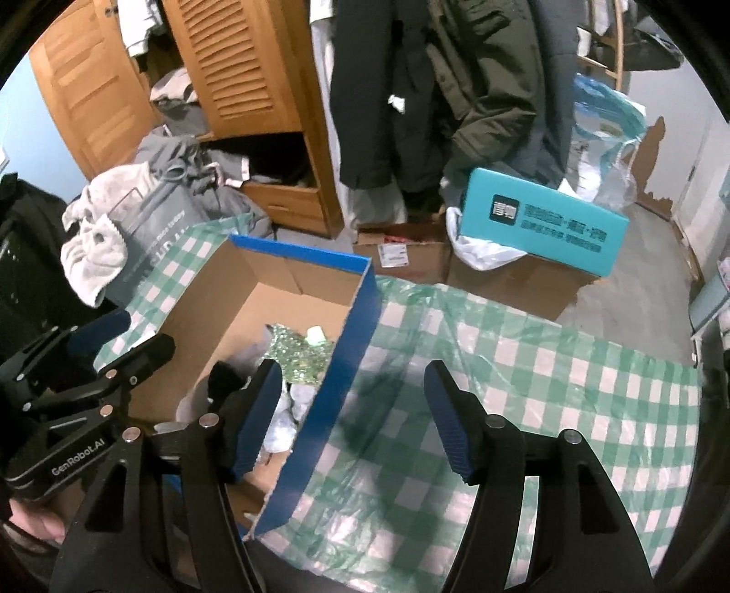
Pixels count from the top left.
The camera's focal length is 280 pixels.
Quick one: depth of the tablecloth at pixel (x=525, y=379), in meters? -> 0.298 meters
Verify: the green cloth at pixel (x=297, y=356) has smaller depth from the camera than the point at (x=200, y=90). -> yes
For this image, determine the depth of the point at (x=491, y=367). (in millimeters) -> 315 millimeters
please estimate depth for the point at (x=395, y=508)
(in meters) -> 0.237 meters
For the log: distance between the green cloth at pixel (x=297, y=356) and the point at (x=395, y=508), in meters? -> 0.202 meters
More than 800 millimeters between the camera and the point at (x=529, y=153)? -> no
